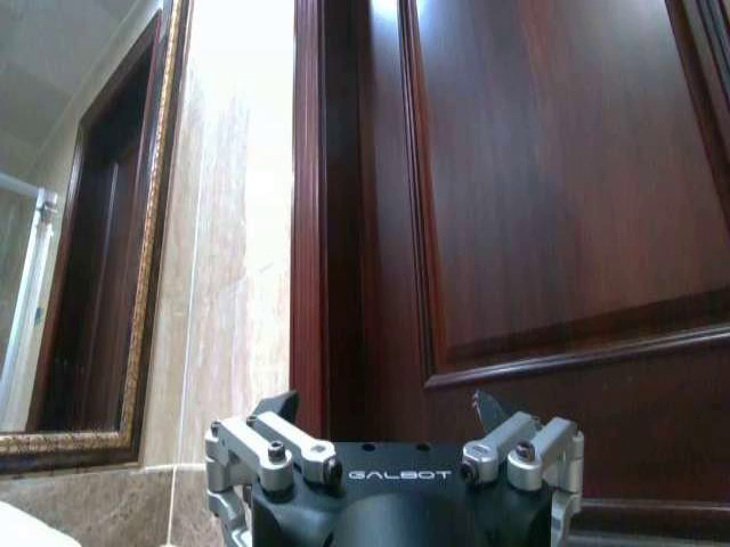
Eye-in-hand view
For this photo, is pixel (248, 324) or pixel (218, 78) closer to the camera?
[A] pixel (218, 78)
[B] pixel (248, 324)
B
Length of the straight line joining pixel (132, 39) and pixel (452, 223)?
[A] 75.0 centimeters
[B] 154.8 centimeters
B
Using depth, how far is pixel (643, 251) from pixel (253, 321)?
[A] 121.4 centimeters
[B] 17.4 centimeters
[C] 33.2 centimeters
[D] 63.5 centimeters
D
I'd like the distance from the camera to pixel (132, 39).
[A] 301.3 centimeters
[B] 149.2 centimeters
B
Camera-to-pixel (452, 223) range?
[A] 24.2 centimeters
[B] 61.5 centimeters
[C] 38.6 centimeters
B
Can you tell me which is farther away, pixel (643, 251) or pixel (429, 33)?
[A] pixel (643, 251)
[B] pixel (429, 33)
B
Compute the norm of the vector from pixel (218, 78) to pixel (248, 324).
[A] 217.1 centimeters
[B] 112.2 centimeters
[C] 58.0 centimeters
C
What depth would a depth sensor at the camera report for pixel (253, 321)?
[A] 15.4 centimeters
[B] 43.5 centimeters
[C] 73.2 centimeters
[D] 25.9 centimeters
C
